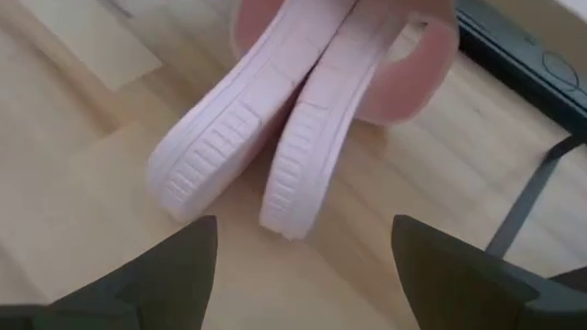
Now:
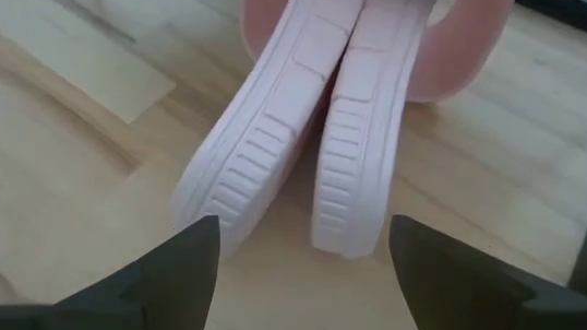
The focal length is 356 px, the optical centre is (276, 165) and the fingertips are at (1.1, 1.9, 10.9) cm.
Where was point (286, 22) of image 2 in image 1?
[271, 31]
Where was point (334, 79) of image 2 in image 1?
[301, 86]
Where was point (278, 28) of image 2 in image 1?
[264, 35]
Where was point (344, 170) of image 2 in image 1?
[296, 160]
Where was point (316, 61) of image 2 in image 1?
[290, 69]
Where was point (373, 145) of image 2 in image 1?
[322, 144]
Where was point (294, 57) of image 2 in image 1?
[272, 61]
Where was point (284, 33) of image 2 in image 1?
[268, 40]
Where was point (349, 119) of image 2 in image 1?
[308, 120]
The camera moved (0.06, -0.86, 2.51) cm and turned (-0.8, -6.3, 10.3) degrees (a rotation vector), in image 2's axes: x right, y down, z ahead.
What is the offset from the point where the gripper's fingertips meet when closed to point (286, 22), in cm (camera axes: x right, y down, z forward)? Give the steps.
Match in image 1: (271, 31)
Lens distortion: small
Without the rotation = (271, 31) rotated by (0.8, 6.3, -10.3) degrees = (286, 25)
Shift in y = 25 - 22 = 3 px, too small to triangulate
Depth ≈ 13.1 cm
Right of the camera = (x - centre x) * depth / focal length = (286 - 276) * 13.1 / 356 = 0.4 cm
Down from the camera = (y - centre y) * depth / focal length = (22 - 165) * 13.1 / 356 = -5.3 cm
Offset = (right, down, depth) - fingertips = (0.4, -5.3, 13.1) - (1.1, 1.9, 10.9) = (-0.7, -7.2, 2.2) cm
Would closing now pinch that exact spot? no
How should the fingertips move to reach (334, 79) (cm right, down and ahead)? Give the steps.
Match in image 1: (301, 86)
Lens distortion: small
Without the rotation = (301, 86) rotated by (0.8, 6.3, -10.3) degrees = (325, 73)
Shift in x = 325 - 334 = -9 px, too small to triangulate
Depth ≈ 13.5 cm
Right of the camera = (x - centre x) * depth / focal length = (334 - 276) * 13.5 / 356 = 2.2 cm
Down from the camera = (y - centre y) * depth / focal length = (79 - 165) * 13.5 / 356 = -3.3 cm
Offset = (right, down, depth) - fingertips = (2.2, -3.3, 13.5) - (1.1, 1.9, 10.9) = (1.1, -5.2, 2.6) cm
Would closing now pinch that exact spot? no
